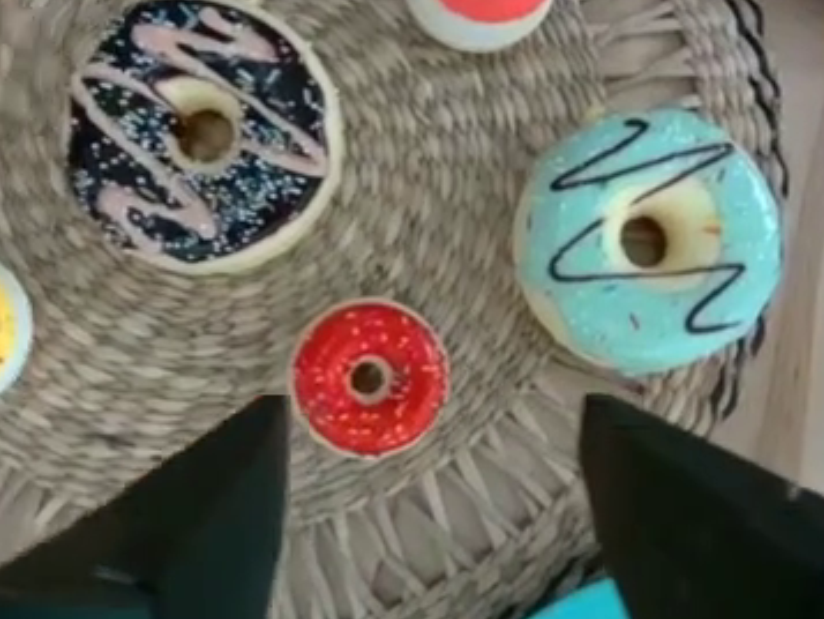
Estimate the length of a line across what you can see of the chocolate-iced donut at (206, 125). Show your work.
Real span ~ 7.7 cm
Edges: (70, 135), (340, 135)
Apparent span = 340 - 70 = 270 px
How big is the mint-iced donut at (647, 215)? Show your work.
Real span ~ 8.1 cm
Edges: (532, 305), (762, 177)
Apparent span = sqrt((762 - 532)**2 + (305 - 177)**2) = 263 px
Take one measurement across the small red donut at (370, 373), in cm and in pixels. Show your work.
Real span ~ 4.7 cm
Edges: (334, 307), (403, 446)
Apparent span = sqrt((403 - 334)**2 + (446 - 307)**2) = 155 px
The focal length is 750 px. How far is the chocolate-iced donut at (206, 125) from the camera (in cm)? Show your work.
Distance = focal length * real span / apparent span = 750 * 7.7 / 270 = 21.4 cm
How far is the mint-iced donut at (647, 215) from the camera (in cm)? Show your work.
Distance = focal length * real span / apparent span = 750 * 8.1 / 263 = 23.1 cm
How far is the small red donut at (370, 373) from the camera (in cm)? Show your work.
Distance = focal length * real span / apparent span = 750 * 4.7 / 155 = 22.7 cm
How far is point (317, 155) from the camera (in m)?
0.217
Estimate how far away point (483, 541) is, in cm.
25.0
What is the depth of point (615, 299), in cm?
22.5
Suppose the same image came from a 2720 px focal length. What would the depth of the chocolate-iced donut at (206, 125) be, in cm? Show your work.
Distance = focal length * real span / apparent span = 2720 * 7.7 / 270 = 77.6 cm
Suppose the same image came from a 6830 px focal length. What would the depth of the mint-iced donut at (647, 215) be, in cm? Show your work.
Distance = focal length * real span / apparent span = 6830 * 8.1 / 263 = 210.4 cm
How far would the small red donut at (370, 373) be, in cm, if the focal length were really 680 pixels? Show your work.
Distance = focal length * real span / apparent span = 680 * 4.7 / 155 = 20.6 cm
